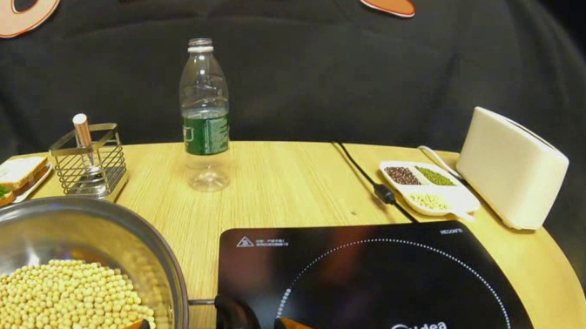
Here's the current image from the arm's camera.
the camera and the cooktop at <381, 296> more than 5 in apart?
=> yes
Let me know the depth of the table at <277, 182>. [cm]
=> 42.1 cm
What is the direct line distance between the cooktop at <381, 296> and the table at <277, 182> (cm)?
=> 27.3 cm
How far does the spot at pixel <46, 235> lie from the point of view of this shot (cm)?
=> 17.9 cm
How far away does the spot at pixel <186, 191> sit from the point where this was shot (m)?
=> 0.377 m
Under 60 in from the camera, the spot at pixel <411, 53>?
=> yes
